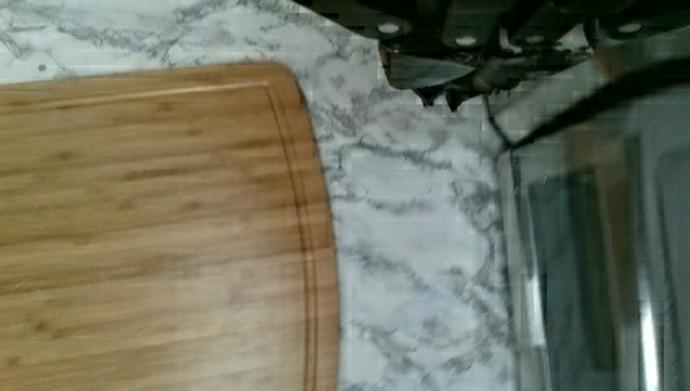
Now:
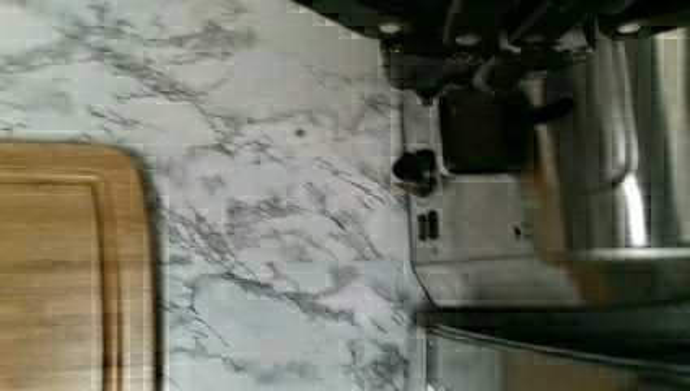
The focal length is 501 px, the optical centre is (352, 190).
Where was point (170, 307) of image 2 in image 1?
[326, 169]
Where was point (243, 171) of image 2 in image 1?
[356, 70]
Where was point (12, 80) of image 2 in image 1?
[190, 27]
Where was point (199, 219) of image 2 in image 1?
[333, 107]
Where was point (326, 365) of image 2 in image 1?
[438, 199]
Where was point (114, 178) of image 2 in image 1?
[278, 83]
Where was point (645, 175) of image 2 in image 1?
out of view
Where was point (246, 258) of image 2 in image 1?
[370, 130]
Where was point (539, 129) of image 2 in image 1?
out of view
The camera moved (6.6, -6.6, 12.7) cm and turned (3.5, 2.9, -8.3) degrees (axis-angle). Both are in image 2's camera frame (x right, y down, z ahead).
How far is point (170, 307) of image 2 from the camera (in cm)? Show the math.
Same point in image 1: (326, 169)
Lens distortion: small
With the camera's turn undone = (326, 169) rotated by (-3.5, -2.9, 8.3) degrees = (302, 194)
Shift in x = 302 - 170 = 132 px
Pixels from centre = 302 - 352 = -50 px
Depth = (focal length · move right - pixels from centre · move ahead) / shift = (501 · 6.6 - (-50) · 12.7) / 132 = (3306.6 - (-635)) / 132 = 3941.6 / 132 = 29.9 cm
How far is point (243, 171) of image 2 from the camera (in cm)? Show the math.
Same point in image 1: (356, 70)
Lens distortion: small
With the camera's turn undone = (356, 70) rotated by (-3.5, -2.9, 8.3) degrees = (346, 102)
Shift in x = 346 - 243 = 103 px
Pixels from centre = 346 - 352 = -6 px
Depth = (focal length · move right - pixels from centre · move ahead) / shift = (501 · 6.6 - (-6) · 12.7) / 103 = (3306.6 - (-76.2)) / 103 = 3382.8 / 103 = 32.8 cm
